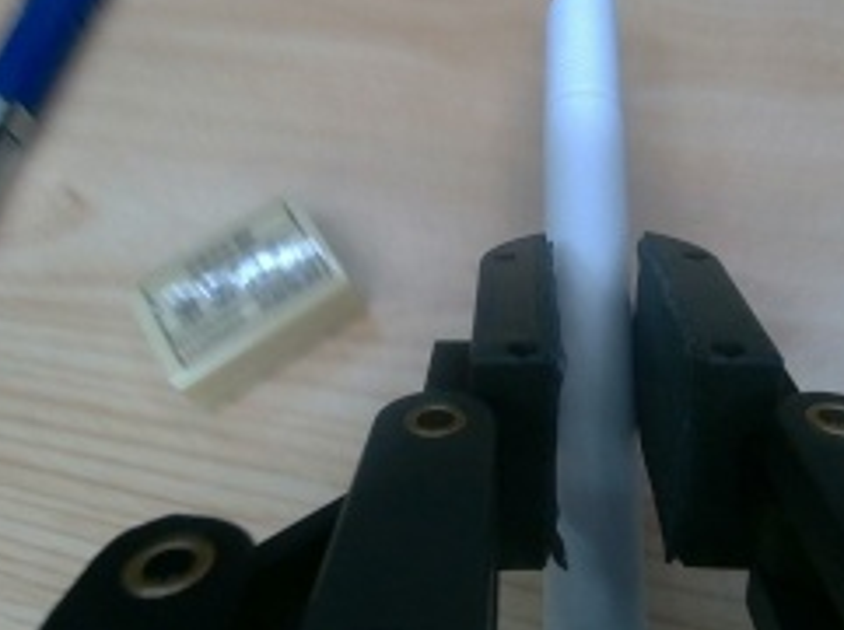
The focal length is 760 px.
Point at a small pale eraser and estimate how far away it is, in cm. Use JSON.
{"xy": [253, 295], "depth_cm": 12.4}
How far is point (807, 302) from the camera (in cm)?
13.0
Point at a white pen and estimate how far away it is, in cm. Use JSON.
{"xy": [593, 593], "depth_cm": 8.6}
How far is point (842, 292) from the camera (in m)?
0.130
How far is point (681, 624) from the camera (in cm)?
9.8
